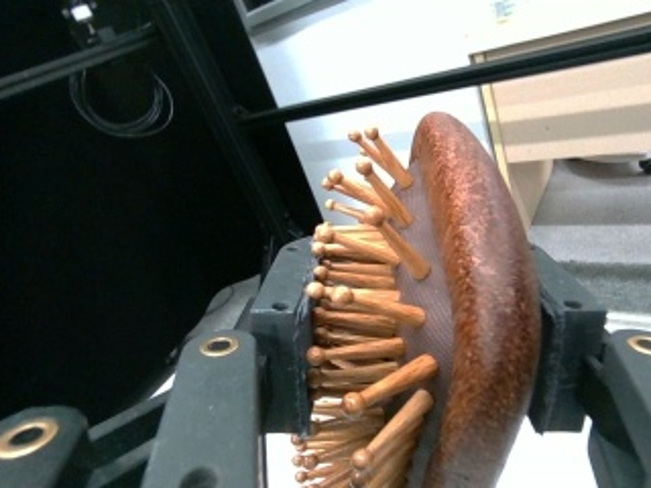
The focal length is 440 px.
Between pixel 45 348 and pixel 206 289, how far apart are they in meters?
0.505

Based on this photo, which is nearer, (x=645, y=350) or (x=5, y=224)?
(x=645, y=350)

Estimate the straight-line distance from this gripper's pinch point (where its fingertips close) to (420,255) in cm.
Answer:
2.4

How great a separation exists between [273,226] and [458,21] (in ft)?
2.853

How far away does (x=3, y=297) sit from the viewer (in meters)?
1.167

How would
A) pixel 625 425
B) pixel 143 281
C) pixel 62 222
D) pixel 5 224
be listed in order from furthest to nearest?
pixel 143 281
pixel 62 222
pixel 5 224
pixel 625 425

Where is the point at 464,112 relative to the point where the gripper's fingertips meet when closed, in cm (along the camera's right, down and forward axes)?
(39.8, -40.0, 117.7)

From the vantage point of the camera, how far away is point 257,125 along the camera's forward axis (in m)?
1.389

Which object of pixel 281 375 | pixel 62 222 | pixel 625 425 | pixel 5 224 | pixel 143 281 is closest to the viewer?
pixel 625 425

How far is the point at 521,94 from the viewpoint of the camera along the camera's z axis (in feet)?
3.883

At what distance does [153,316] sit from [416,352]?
1.521 m

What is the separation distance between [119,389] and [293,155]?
2.963ft

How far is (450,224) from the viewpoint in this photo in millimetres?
74

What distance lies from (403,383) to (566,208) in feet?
5.646

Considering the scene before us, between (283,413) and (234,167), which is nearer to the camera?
(283,413)

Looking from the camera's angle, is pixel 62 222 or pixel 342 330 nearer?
pixel 342 330

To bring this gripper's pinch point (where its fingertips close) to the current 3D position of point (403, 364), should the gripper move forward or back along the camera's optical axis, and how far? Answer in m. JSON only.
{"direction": "back", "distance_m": 0.027}

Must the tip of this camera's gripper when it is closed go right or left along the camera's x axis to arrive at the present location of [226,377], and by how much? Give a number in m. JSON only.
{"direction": "left", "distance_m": 0.034}

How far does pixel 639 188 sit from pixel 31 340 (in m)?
1.962

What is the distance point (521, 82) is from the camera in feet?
3.815

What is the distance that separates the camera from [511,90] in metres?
1.192

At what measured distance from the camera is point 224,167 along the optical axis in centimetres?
158.4

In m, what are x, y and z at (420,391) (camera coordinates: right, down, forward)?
(0.017, 0.026, 0.078)

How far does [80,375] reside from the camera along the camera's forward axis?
132.1 centimetres

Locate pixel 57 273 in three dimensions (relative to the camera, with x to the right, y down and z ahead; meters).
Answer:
(-0.716, 0.079, 1.257)

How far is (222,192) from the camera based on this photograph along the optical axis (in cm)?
159.4

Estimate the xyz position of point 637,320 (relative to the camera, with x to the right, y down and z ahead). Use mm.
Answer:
(815, 200, 1077)
